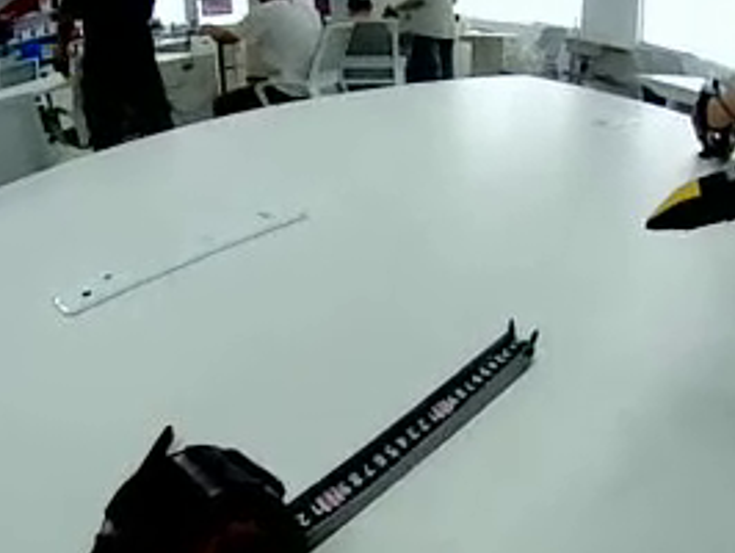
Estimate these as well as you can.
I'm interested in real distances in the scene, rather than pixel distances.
Q1. Distance, point <424, 95> to point <277, 330>? No need to be exact. Tell me briefly.
A1. Looks like 1153 mm.

Q2. Is point <642, 153> more than 600 mm from where the picture was taken? Return a boolean.
A2. true

Q3. how far away is point <111, 280> from the camera in this shot
No need to be exact. Tell me briefly.
A3. 563 mm or so.

Q4. What is the depth value of point <288, 468>? No need to be exact. Tell me briefly.
A4. It's 332 mm away.

